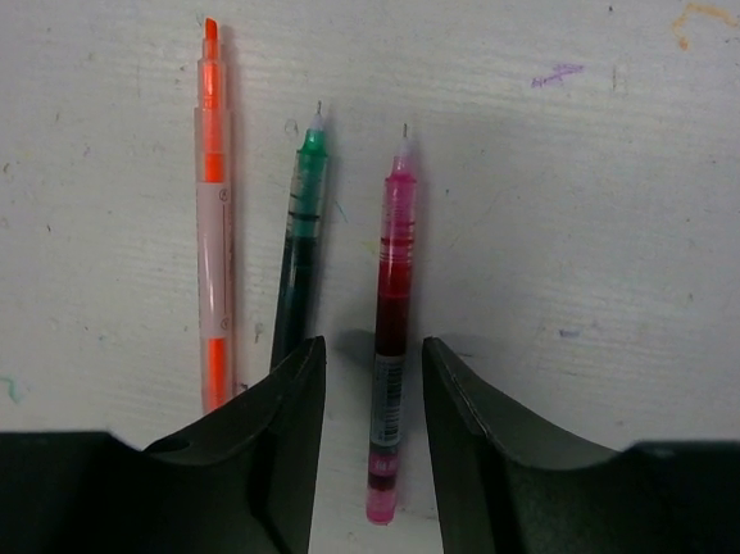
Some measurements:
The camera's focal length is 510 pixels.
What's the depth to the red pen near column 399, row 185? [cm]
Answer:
about 13.8 cm
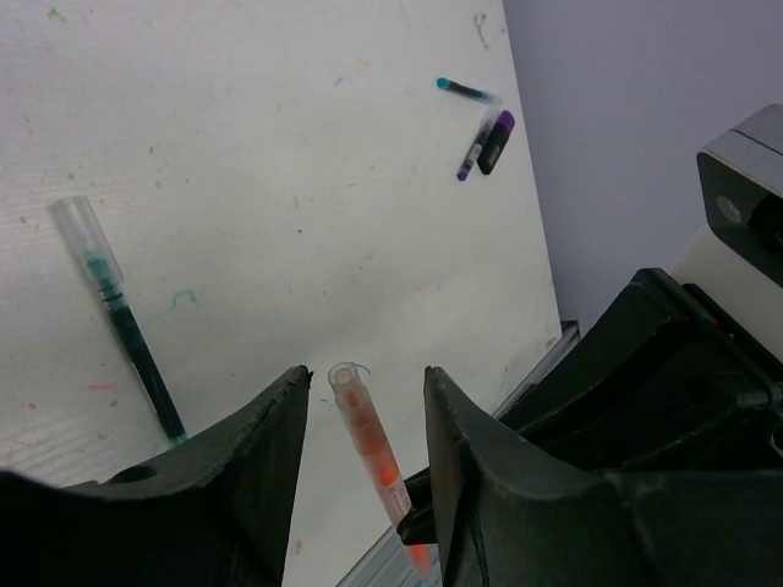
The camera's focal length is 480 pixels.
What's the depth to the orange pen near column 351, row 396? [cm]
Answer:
about 13.6 cm
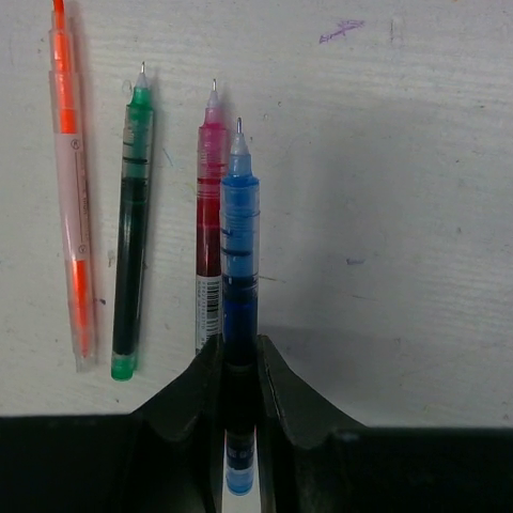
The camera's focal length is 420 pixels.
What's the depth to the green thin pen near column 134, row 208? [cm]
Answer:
about 15.3 cm
